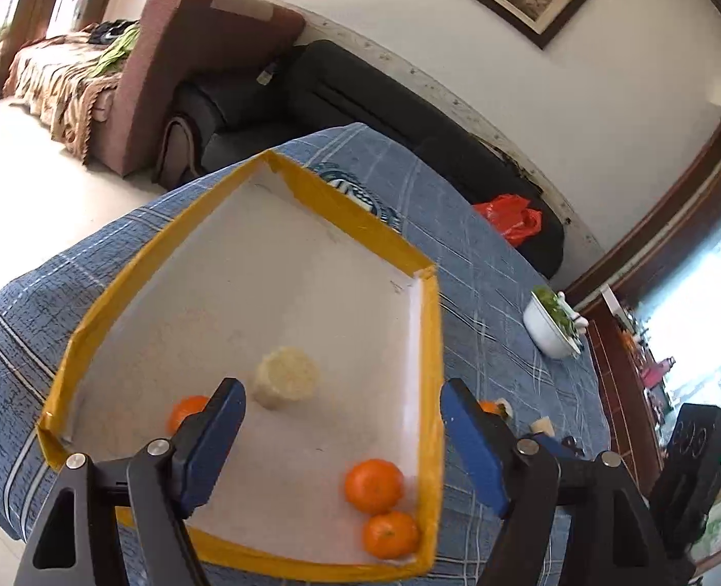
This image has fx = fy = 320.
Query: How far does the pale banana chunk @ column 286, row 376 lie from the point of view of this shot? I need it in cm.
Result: 17.7 centimetres
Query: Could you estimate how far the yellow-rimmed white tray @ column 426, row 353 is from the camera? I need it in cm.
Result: 28.3 centimetres
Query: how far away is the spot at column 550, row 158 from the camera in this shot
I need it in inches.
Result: 58.6 inches
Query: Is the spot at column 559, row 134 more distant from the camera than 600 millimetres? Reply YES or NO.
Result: YES
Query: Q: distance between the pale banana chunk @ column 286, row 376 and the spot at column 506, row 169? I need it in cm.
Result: 171.7 centimetres
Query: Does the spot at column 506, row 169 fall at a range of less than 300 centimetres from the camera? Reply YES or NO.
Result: YES
